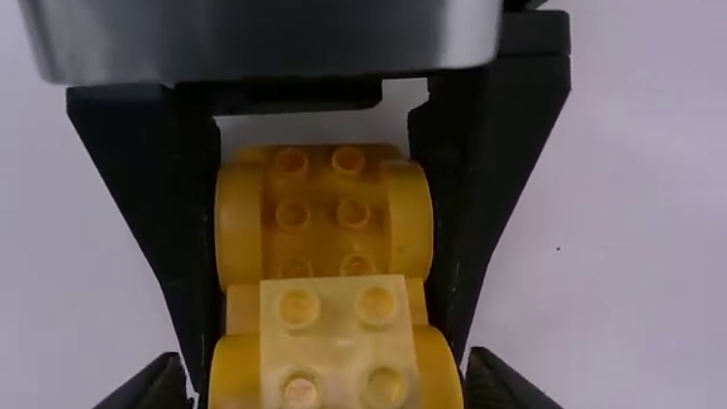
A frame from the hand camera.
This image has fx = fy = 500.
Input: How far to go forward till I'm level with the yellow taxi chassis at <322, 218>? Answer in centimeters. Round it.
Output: 4
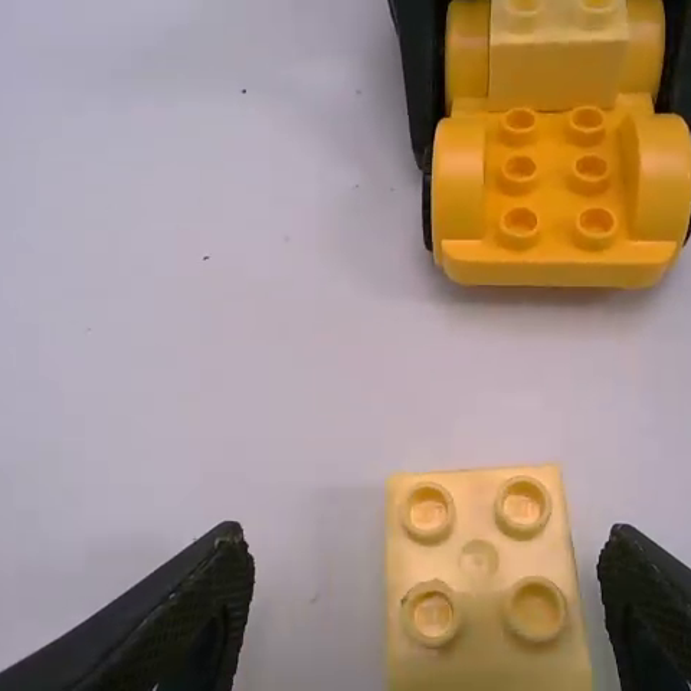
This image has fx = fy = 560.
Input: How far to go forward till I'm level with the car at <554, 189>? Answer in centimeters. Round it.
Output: 6
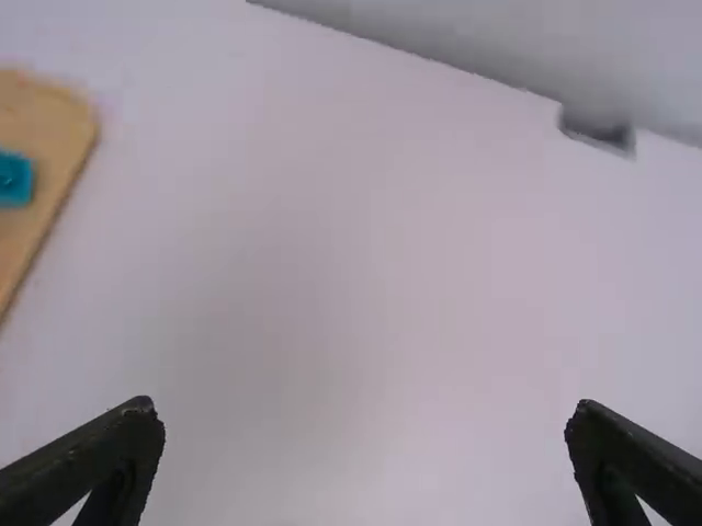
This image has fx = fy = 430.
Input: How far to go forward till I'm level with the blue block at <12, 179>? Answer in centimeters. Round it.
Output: 20
